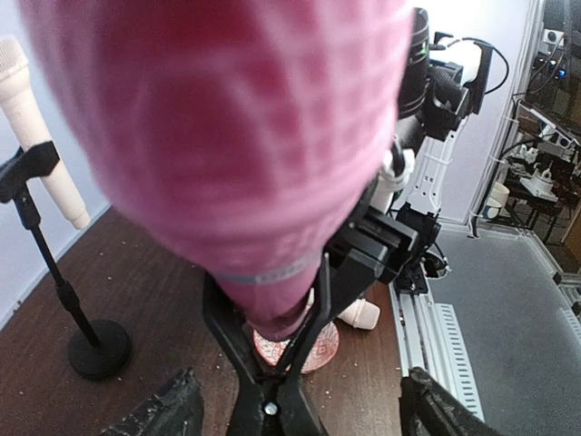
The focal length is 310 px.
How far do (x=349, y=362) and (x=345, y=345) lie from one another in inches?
1.28

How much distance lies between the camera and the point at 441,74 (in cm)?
20.5

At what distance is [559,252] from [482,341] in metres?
2.466

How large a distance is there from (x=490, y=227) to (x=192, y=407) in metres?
0.936

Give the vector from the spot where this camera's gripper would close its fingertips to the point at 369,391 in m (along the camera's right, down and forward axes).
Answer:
(0.100, 0.184, 0.297)

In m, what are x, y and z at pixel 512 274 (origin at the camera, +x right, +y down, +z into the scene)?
(0.531, 0.118, 0.628)

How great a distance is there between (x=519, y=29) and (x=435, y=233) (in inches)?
22.12

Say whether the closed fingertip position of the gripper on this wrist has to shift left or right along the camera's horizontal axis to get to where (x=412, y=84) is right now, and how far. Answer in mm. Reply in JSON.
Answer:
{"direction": "right", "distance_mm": 65}

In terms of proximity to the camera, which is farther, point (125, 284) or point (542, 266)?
point (542, 266)

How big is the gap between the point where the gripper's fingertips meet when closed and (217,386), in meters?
0.350

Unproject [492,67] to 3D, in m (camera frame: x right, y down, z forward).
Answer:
(0.467, -0.384, 0.567)

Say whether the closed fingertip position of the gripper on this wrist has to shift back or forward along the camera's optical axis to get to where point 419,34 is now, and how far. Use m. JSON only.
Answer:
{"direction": "forward", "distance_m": 0.040}

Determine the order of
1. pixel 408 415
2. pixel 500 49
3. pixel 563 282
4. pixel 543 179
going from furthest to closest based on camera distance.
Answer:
pixel 543 179
pixel 563 282
pixel 500 49
pixel 408 415

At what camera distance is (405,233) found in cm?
16.0

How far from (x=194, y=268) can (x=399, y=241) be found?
0.484m

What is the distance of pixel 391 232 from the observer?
16.3cm

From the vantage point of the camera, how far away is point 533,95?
1.756 feet

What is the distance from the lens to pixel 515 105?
22.87 inches

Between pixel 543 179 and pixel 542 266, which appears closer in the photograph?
pixel 542 266

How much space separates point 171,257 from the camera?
58.6 centimetres

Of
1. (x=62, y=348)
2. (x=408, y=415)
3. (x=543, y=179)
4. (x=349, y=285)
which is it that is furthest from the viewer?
(x=543, y=179)

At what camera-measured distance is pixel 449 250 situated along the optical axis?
69.2 cm

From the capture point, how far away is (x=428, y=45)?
14.4 cm

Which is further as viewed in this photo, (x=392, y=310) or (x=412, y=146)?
(x=392, y=310)

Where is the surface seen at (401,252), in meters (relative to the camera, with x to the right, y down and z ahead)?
(0.057, 0.014, 0.164)

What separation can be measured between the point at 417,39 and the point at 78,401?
1.770 ft

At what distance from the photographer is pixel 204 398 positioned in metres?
0.359
